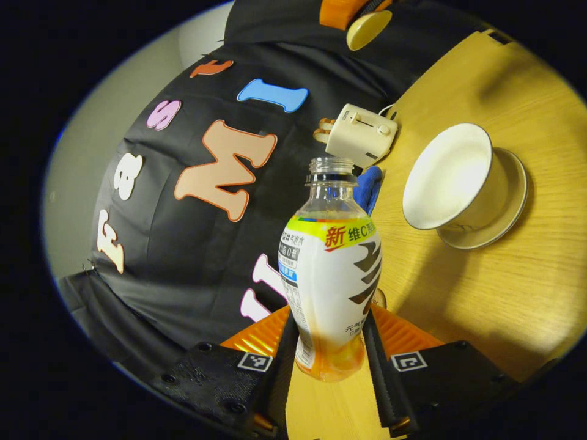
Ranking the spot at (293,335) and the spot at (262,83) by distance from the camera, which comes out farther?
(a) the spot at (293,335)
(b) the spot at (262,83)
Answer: (b)
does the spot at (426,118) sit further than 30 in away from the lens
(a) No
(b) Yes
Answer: (a)
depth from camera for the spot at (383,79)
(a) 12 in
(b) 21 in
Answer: (b)
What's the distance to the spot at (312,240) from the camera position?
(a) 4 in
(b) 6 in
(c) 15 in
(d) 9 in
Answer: (a)
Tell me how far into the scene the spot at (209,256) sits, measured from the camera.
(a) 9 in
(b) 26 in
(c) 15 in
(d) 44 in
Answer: (b)
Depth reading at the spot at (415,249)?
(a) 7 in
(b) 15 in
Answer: (a)
